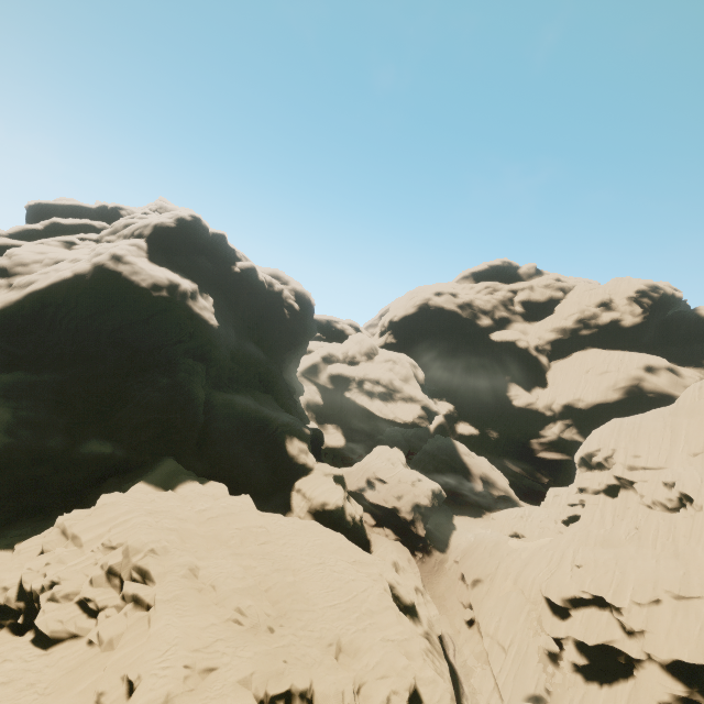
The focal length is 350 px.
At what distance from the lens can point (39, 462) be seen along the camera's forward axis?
26812 millimetres

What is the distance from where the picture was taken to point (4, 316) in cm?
3175

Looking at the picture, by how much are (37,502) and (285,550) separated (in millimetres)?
18614

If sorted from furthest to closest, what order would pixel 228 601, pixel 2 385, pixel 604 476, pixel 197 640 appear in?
1. pixel 604 476
2. pixel 2 385
3. pixel 228 601
4. pixel 197 640

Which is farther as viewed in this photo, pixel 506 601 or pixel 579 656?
pixel 506 601

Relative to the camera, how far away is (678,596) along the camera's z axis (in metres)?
29.8

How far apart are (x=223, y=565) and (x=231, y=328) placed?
34370mm

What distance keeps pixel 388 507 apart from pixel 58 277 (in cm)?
5023

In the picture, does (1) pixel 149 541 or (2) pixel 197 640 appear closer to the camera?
(2) pixel 197 640

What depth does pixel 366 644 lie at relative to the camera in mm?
21734

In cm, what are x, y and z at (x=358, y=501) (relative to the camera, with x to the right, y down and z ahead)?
(99, 2427, 5731)

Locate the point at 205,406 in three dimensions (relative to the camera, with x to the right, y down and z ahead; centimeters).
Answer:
(-1777, 659, 4259)

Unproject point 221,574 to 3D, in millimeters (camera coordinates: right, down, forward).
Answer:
(-7748, 13240, 20922)

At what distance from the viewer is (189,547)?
22.8m

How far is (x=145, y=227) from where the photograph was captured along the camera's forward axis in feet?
151

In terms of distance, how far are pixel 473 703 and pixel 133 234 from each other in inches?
2479

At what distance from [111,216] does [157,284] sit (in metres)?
26.0

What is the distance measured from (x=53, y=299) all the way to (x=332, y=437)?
182 feet

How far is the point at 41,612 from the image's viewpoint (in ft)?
54.3

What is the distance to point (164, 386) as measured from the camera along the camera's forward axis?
119ft

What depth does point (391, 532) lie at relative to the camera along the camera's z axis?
51.8 m

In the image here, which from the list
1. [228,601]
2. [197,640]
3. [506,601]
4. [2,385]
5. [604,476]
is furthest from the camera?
[604,476]

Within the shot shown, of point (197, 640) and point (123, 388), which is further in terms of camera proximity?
point (123, 388)
